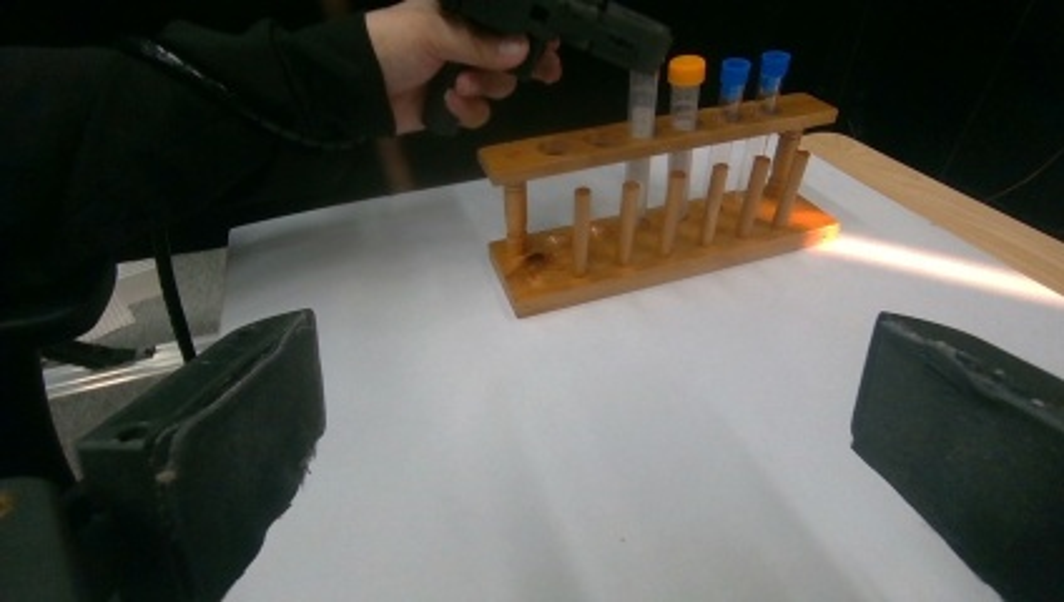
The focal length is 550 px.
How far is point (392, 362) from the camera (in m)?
0.315
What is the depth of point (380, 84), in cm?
32.0
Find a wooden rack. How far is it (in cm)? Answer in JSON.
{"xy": [601, 257], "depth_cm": 36.0}
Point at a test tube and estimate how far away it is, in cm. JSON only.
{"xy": [688, 63], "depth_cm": 32.1}
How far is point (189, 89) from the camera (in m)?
0.297
